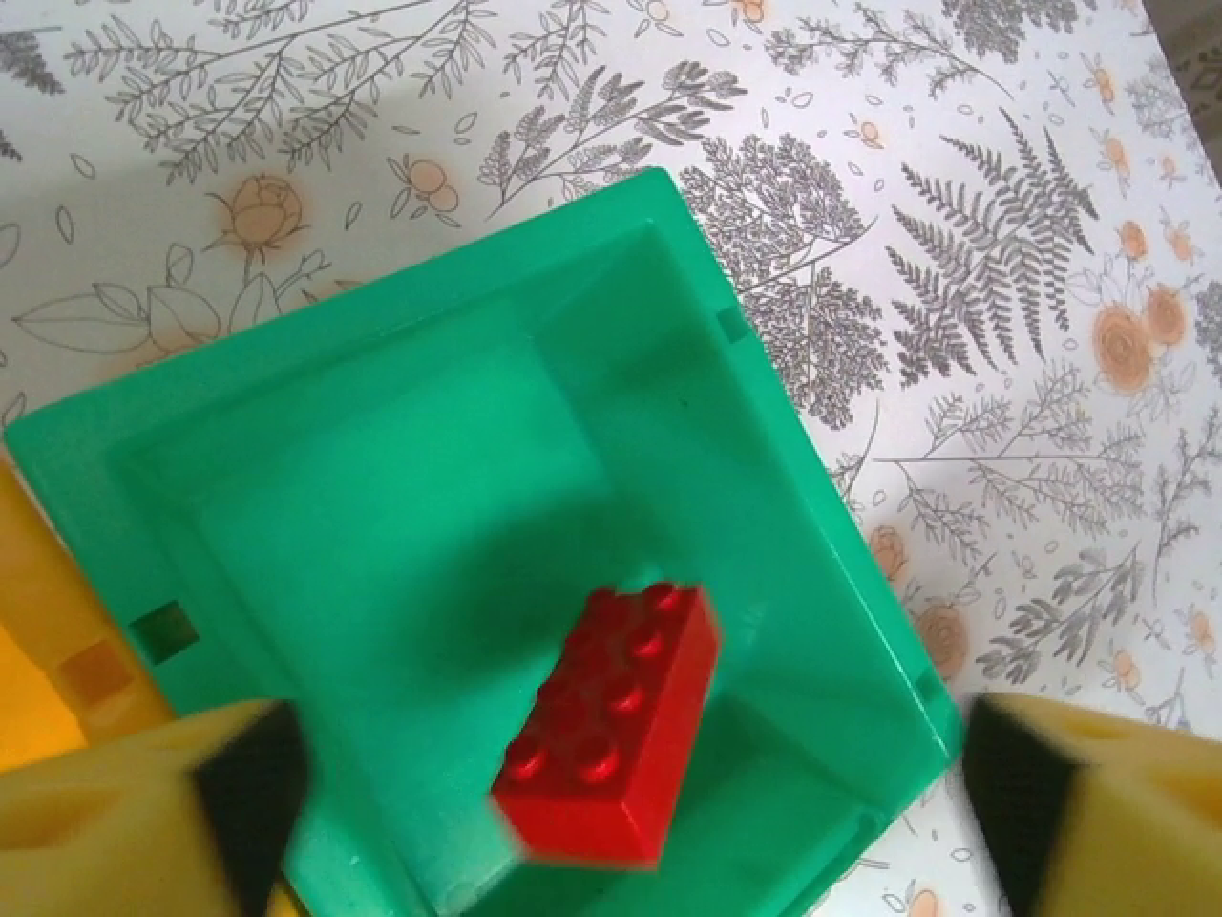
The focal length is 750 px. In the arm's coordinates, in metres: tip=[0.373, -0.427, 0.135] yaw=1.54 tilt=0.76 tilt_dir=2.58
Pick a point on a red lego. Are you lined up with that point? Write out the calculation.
Red lego: pixel (596, 763)
Spot straight below the gripper: (445, 666)
Offset right in the image ≈ 0.014 m
Offset up in the image ≈ -0.014 m
Image right, in the arm's axes = (cos(yaw), sin(yaw)) = (cos(1.54), sin(1.54)) = (0.031, 1.000)
Image up, in the arm's axes = (-sin(yaw), cos(yaw)) = (-1.000, 0.031)
Move = offset right × image right + offset up × image up = 0.014 × (0.031, 1.000) + (-0.014) × (-1.000, 0.031) = (0.014, 0.014) m
Goal = tip + move = (0.373, -0.427) + (0.014, 0.014) = (0.387, -0.413) m
Length of the move = √(0.014² + 0.014²) = 0.01980 m
Lined up (within 0.02 m)? 0.01980 < 0.02, so yes
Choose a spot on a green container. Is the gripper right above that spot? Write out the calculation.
Green container: pixel (358, 507)
Spot straight below the gripper: (445, 666)
Offset right in the image ≈ -0.023 m
Offset up in the image ≈ 0.040 m
Image right, in the arm's axes = (cos(yaw), sin(yaw)) = (cos(1.54), sin(1.54)) = (0.031, 1.000)
Image up, in the arm's axes = (-sin(yaw), cos(yaw)) = (-1.000, 0.031)
Move = offset right × image right + offset up × image up = -0.023 × (0.031, 1.000) + 0.040 × (-1.000, 0.031) = (-0.041, -0.022) m
Goal = tip + move = (0.373, -0.427) + (-0.041, -0.022) = (0.332, -0.449) m
Length of the move = √((-0.041)² + (-0.022)²) = 0.047 m
Lined up (within 0.02 m)? 0.047 ≥ 0.02, so no
